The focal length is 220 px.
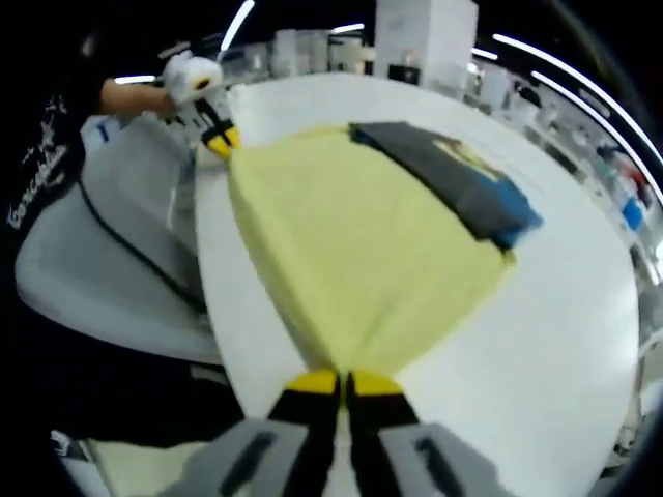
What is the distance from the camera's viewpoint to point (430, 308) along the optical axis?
14.1 centimetres

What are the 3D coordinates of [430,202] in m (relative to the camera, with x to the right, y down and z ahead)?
(0.099, -0.073, 0.217)

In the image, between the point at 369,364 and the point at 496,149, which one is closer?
the point at 369,364

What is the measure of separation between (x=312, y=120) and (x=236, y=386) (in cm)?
46.8

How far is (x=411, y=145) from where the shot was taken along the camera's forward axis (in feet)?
0.92

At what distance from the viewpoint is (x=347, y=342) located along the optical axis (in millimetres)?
124

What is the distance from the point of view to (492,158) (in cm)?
32.8

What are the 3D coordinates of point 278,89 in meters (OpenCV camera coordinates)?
(-0.284, -0.824, 0.715)

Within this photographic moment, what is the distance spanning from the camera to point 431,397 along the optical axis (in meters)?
0.11

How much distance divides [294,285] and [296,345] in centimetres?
4.0

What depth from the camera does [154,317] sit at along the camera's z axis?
3.95 inches

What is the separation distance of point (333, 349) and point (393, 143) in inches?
11.83

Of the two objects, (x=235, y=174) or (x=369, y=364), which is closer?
(x=369, y=364)

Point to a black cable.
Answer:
(148, 264)

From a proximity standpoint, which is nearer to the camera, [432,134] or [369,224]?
[369,224]

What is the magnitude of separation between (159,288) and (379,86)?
114.2 cm

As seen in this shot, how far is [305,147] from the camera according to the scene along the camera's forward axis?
0.932 ft

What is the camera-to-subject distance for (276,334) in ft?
0.45
